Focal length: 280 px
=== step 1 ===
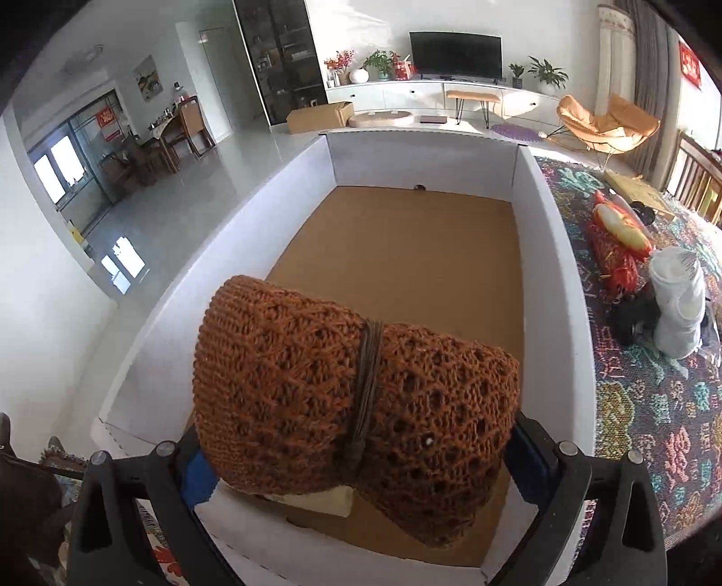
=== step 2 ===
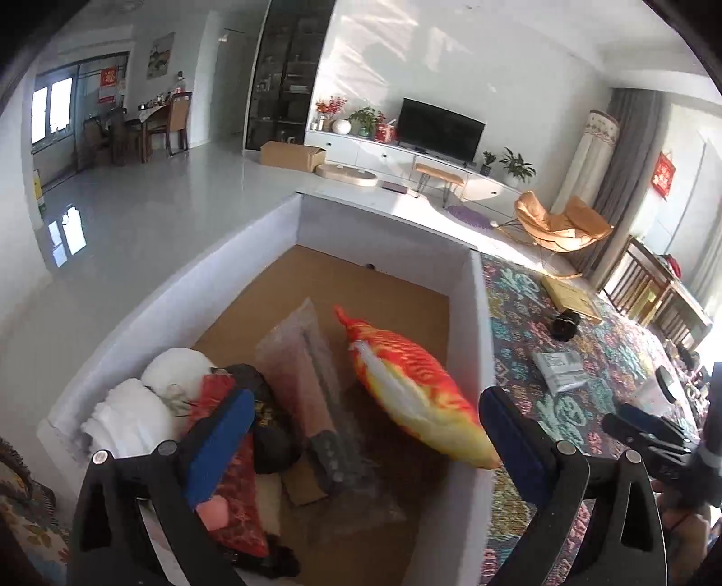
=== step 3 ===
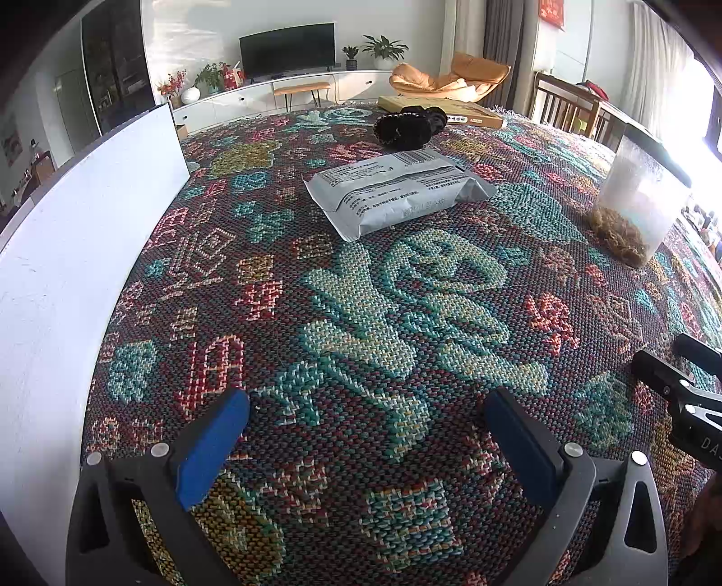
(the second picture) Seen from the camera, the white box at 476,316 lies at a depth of 262 mm.
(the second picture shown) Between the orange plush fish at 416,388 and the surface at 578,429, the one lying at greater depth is the surface at 578,429.
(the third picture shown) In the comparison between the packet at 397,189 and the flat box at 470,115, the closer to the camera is the packet.
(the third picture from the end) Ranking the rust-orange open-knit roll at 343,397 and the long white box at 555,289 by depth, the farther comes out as the long white box.
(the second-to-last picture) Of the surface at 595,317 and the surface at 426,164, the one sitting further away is the surface at 426,164.
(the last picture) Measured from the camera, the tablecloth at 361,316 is 135 mm away.
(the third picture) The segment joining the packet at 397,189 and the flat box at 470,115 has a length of 319 mm.
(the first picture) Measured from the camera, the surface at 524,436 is 71 mm away.
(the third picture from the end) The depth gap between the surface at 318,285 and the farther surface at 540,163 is 135 mm.
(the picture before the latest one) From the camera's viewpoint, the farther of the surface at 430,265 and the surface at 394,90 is the surface at 394,90.
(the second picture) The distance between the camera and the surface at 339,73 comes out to 2155 mm.
